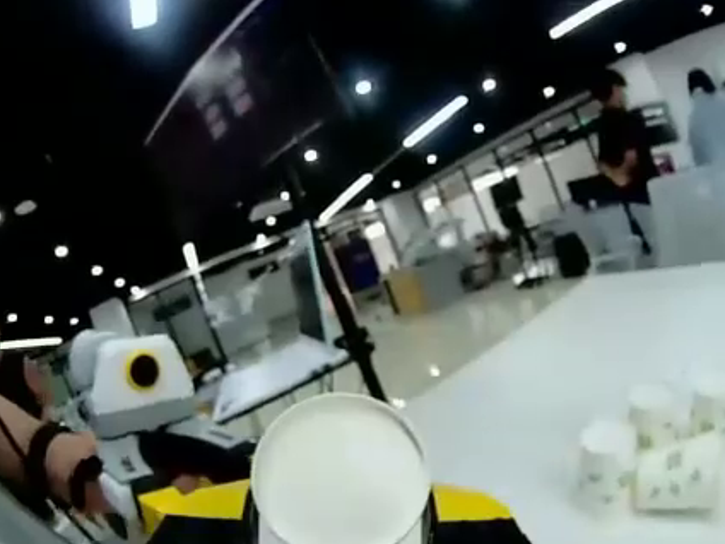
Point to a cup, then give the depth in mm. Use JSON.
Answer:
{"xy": [341, 500], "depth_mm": 85}

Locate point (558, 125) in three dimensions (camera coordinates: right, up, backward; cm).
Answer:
(293.4, 229.5, -459.2)

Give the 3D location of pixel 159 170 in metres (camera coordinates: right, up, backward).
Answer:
(-0.548, 0.302, -0.868)

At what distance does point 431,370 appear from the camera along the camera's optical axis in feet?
9.879

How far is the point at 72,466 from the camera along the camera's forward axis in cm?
17.9

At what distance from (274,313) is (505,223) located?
364.9cm

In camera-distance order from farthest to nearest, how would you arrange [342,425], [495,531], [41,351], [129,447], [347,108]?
[41,351]
[347,108]
[129,447]
[342,425]
[495,531]

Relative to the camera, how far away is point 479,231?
215.88 inches

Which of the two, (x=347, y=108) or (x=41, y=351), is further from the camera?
(x=41, y=351)

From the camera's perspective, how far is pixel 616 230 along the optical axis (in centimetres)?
324.4

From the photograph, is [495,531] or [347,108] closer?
[495,531]

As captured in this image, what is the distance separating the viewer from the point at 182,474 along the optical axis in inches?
7.75

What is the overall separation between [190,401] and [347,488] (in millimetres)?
188

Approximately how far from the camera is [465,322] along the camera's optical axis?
159.53 inches

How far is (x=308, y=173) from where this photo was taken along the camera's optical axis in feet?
17.088

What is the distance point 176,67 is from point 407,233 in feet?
13.375

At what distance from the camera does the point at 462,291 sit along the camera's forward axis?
518.5 centimetres

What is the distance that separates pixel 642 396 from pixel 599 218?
399.0 centimetres
